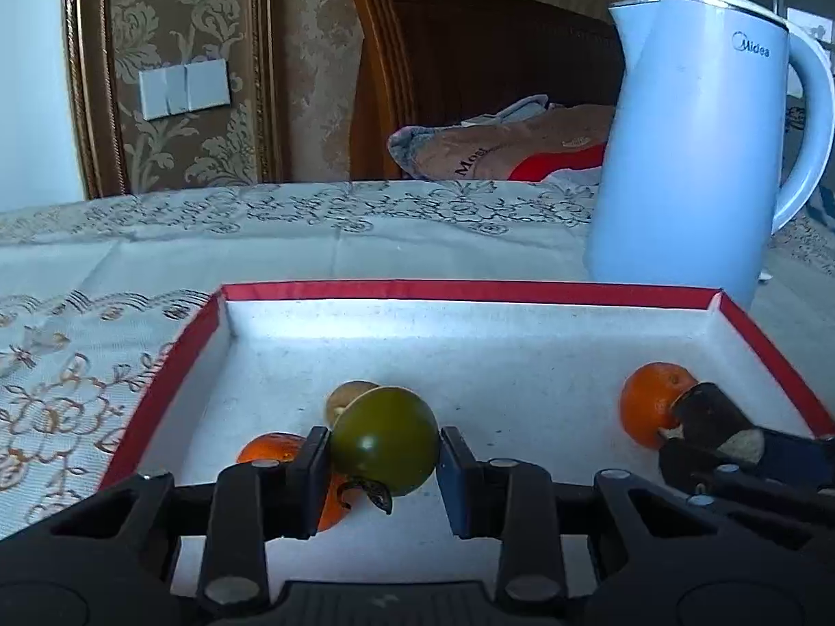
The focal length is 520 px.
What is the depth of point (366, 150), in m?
1.170
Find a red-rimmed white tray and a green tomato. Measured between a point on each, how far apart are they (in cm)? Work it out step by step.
Red-rimmed white tray: at (523, 366), depth ~ 27.4 cm
Green tomato: at (387, 434), depth ~ 14.3 cm
Gap in the image plane ~ 7.6 cm
Depth gap = 27.4 - 14.3 = 13.1 cm
Total distance = sqrt(gap in the image plane**2 + depth gap**2) = sqrt(7.6**2 + 13.1**2) = 15.1 cm
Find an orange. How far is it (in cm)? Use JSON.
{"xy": [656, 384], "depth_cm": 21.0}
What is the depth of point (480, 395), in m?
0.255
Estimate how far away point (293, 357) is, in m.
0.283
